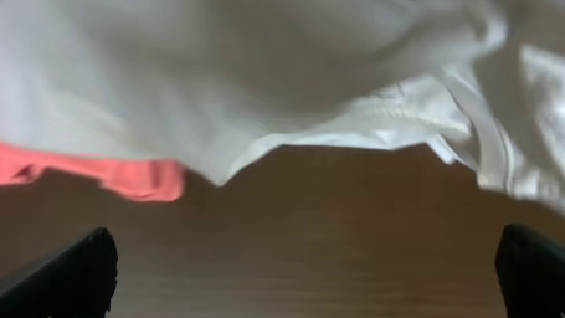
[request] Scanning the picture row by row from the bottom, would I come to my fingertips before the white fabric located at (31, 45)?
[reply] Yes.
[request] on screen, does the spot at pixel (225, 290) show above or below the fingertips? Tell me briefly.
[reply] In the picture, the spot at pixel (225, 290) is below the fingertips.
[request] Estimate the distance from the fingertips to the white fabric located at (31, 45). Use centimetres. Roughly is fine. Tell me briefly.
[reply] Approximately 19 cm.
